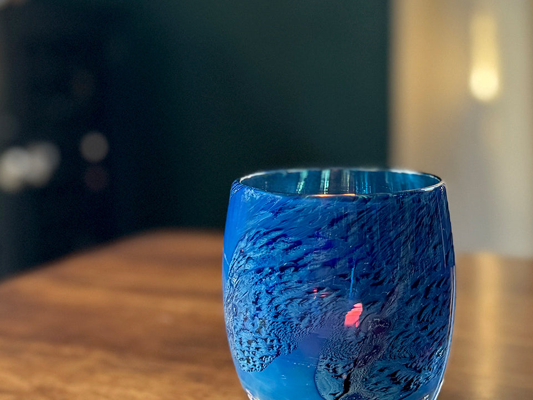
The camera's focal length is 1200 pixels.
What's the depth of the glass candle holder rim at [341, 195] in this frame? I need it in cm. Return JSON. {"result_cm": 37.5}
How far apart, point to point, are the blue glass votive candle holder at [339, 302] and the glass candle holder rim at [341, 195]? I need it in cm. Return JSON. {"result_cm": 3.4}
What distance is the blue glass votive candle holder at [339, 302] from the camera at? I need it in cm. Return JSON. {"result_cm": 37.7}
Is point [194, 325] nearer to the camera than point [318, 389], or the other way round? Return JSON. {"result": "point [318, 389]"}
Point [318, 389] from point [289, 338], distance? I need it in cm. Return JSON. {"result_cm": 1.9}
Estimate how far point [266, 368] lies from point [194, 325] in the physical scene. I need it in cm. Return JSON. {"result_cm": 16.6}
